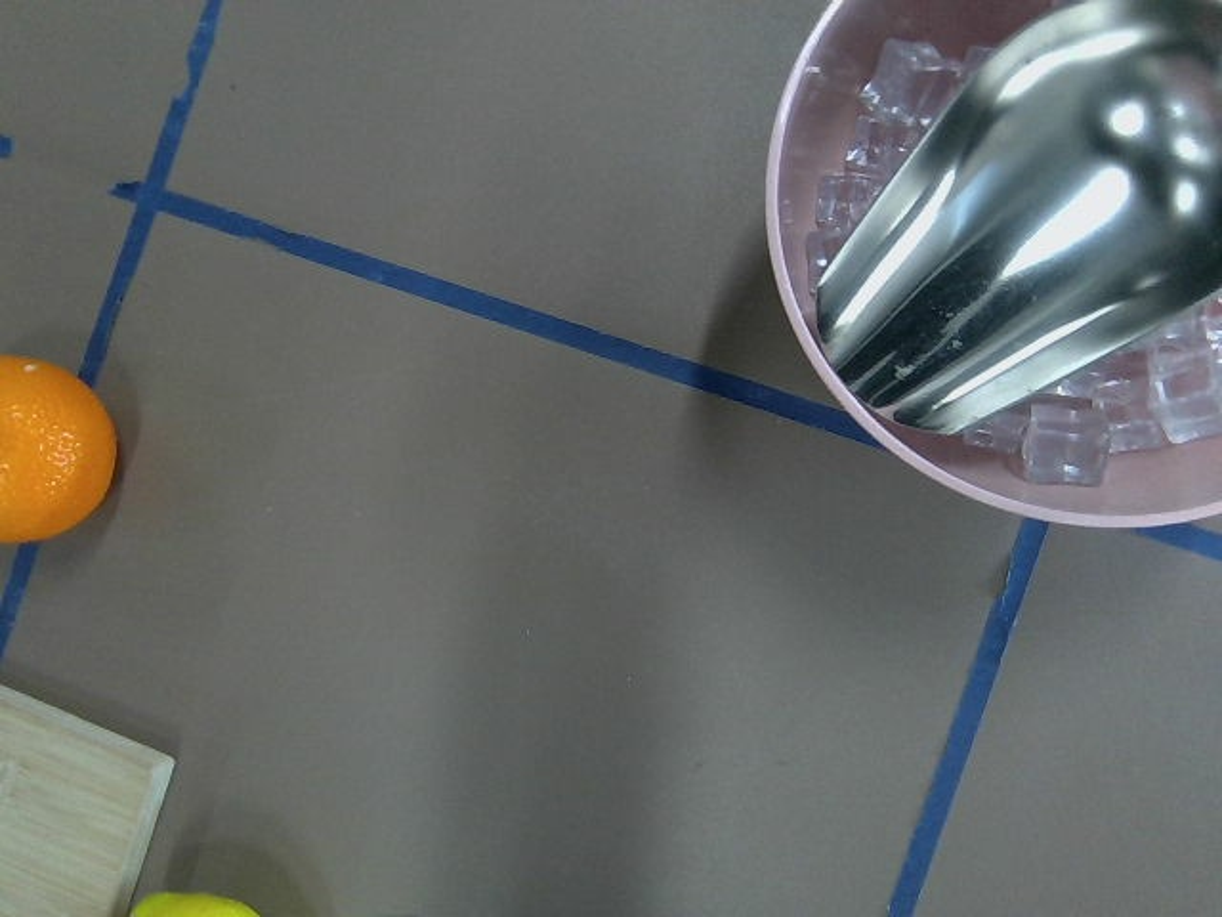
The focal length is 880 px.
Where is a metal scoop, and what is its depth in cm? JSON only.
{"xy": [1045, 228], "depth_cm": 27.7}
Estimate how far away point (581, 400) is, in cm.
37.4
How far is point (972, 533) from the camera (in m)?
0.356
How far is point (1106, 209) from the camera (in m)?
0.272
